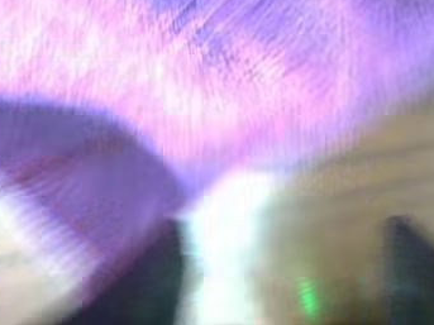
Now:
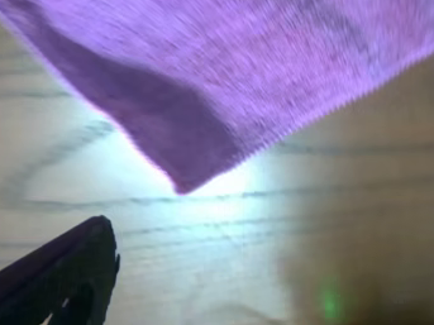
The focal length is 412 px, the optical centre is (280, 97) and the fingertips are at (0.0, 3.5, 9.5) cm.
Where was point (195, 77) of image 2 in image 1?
[125, 109]
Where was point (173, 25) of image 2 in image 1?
[84, 53]
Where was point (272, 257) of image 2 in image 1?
[241, 277]
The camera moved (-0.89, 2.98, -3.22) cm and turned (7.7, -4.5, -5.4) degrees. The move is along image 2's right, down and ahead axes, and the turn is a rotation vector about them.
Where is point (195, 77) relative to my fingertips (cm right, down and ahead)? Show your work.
Same point in image 1: (125, 109)
Lens distortion: small
With the camera's turn undone = (125, 109) rotated by (-7.7, 4.5, 5.4) degrees = (157, 151)
Parallax in y = 151 - 77 = 74 px
Pixels from centre = 151 - 97 = 54 px
Depth = (focal length * move down - pixels from centre * move ahead) / parallax = (412 * 2.98 - 54 * (-3.22)) / 74 = (1227.76 - (-173.88)) / 74 = 1401.64 / 74 = 18.9 cm
Right of the camera = (x - centre x) * depth / focal length = (195 - 280) * 18.9 / 412 = -3.9 cm
Down from the camera = (y - centre y) * depth / focal length = (77 - 97) * 18.9 / 412 = -0.9 cm
Offset = (right, down, depth) - fingertips = (-3.9, -0.9, 18.9) - (0.0, 3.5, 9.5) = (-3.9, -4.4, 9.4) cm
Is that point where the fingertips would close? no
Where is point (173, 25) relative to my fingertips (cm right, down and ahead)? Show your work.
Same point in image 1: (84, 53)
Lens distortion: small
With the camera's turn undone = (84, 53) rotated by (-7.7, 4.5, 5.4) degrees = (126, 93)
Parallax in y = 93 - 25 = 68 px
Pixels from centre = 93 - 97 = -4 px
Depth = (focal length * move down - pixels from centre * move ahead) / parallax = (412 * 2.98 - (-4) * (-3.22)) / 68 = (1227.76 - 12.88) / 68 = 1214.88 / 68 = 17.9 cm
Right of the camera = (x - centre x) * depth / focal length = (173 - 280) * 17.9 / 412 = -4.6 cm
Down from the camera = (y - centre y) * depth / focal length = (25 - 97) * 17.9 / 412 = -3.1 cm
Offset = (right, down, depth) - fingertips = (-4.6, -3.1, 17.9) - (0.0, 3.5, 9.5) = (-4.6, -6.6, 8.4) cm
Is that point where the fingertips would close? no
